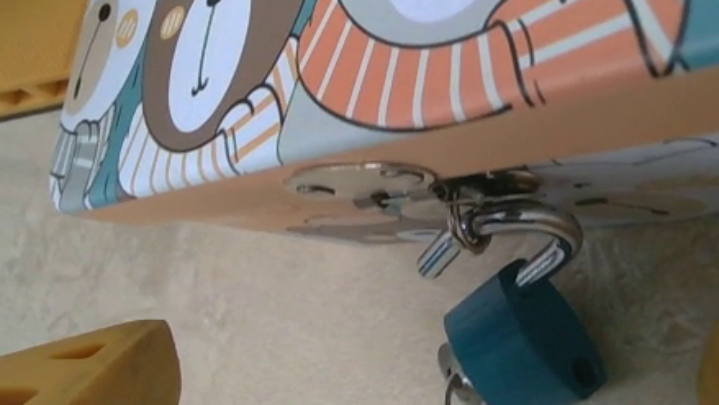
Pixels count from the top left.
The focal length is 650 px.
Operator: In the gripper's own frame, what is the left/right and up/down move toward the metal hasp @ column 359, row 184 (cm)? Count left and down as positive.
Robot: +1.0, -3.0
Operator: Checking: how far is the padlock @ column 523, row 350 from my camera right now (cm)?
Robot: 10.3
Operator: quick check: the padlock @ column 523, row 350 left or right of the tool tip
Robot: right
